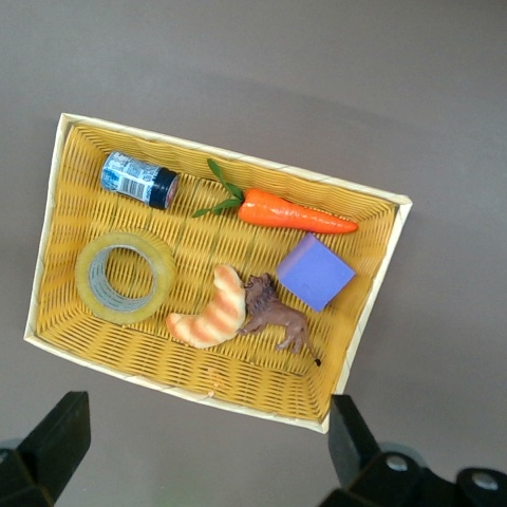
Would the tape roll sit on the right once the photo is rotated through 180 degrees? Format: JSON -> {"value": "yes"}
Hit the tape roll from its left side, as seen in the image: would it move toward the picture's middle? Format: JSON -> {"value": "yes"}
